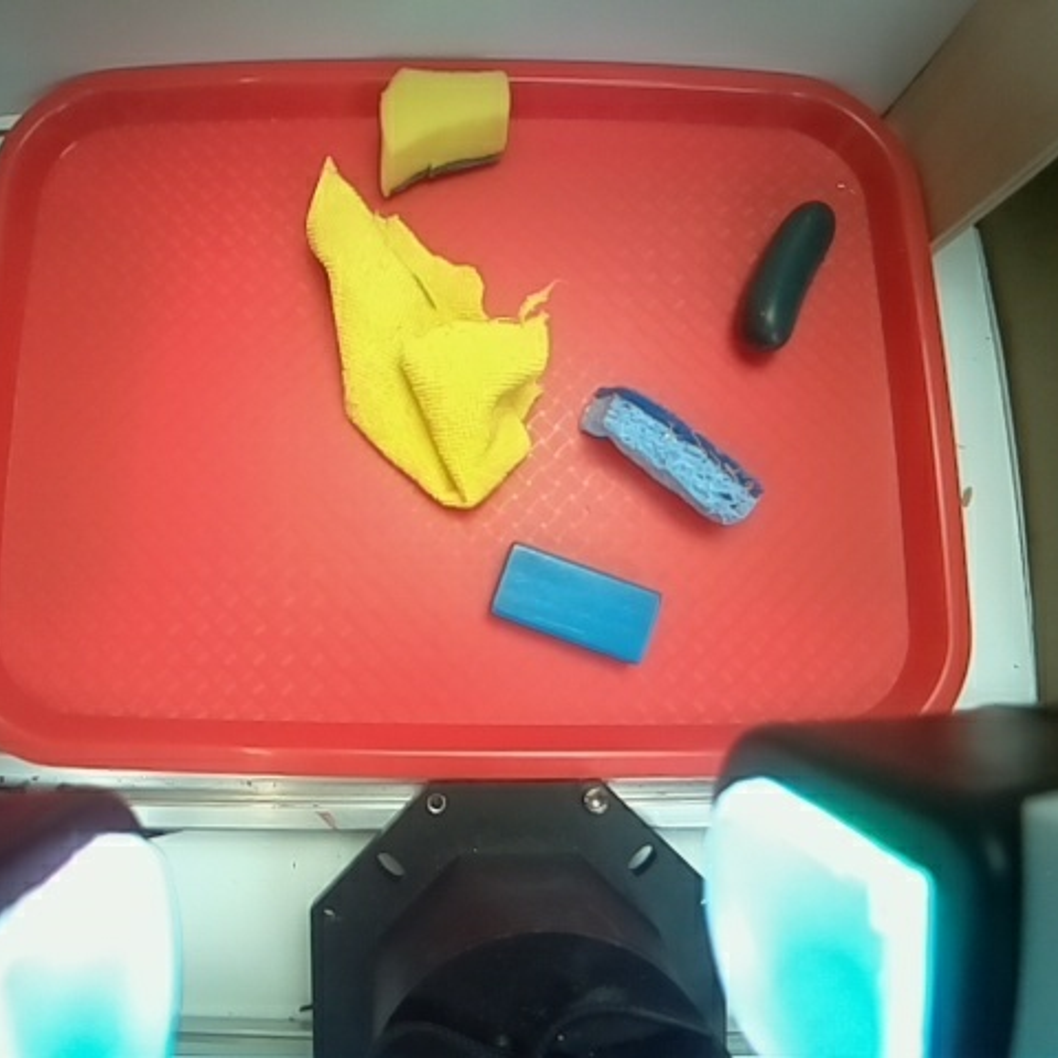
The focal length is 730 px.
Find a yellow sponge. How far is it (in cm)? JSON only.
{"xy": [444, 124], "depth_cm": 29.1}
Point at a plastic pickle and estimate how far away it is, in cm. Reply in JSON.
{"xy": [785, 274], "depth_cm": 29.1}
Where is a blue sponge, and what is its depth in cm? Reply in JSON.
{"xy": [671, 457], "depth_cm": 27.6}
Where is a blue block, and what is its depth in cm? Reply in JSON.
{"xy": [571, 602], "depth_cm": 27.6}
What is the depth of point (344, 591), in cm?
28.6
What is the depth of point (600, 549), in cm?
28.9
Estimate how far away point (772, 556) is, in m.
0.292
